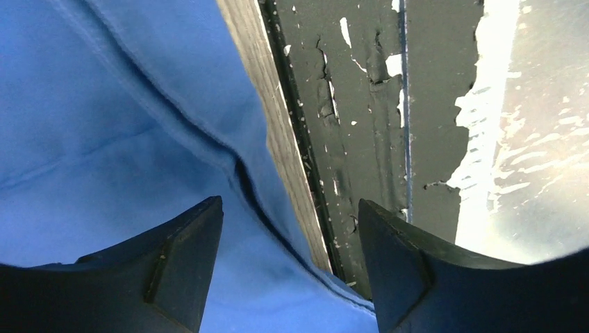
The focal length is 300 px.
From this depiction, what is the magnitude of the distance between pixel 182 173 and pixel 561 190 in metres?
0.307

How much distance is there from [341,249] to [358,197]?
4.7 centimetres

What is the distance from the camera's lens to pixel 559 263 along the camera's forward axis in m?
0.042

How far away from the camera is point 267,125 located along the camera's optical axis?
0.158 metres

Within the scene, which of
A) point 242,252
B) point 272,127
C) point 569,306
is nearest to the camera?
point 569,306

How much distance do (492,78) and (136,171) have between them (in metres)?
0.205

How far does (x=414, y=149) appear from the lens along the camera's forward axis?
18.7 cm

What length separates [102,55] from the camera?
118 mm

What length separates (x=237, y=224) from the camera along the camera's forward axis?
7.07 inches

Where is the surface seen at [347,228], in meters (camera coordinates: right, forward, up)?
(0.038, 0.215, -0.043)

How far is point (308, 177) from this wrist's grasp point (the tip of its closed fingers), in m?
0.037

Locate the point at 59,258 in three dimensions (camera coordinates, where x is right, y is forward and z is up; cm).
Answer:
(-12.8, 16.1, -4.9)

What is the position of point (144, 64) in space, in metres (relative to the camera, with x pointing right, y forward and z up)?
(-0.062, 0.123, 0.043)

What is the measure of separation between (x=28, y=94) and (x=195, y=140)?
6.6 centimetres

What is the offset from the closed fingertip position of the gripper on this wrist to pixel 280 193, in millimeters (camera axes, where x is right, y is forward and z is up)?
(-5, 29, 3)

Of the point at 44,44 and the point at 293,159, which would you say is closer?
the point at 44,44

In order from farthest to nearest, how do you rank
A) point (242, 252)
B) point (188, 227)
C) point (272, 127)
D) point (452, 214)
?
1. point (452, 214)
2. point (242, 252)
3. point (272, 127)
4. point (188, 227)

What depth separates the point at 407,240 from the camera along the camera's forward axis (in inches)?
3.61

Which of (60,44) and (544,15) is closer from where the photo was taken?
(60,44)

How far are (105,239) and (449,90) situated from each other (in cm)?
21.0

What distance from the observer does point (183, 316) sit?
0.102 m

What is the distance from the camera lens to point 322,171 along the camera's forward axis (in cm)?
18.2

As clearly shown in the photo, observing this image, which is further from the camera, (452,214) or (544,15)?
(452,214)

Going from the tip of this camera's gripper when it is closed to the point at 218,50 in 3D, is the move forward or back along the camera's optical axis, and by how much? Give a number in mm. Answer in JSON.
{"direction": "back", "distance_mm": 20}

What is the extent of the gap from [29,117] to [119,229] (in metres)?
0.068

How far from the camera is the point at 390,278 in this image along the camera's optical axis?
10.4 centimetres

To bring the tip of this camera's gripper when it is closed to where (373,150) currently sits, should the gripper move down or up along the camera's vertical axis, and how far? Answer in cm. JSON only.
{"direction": "up", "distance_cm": 2.9}
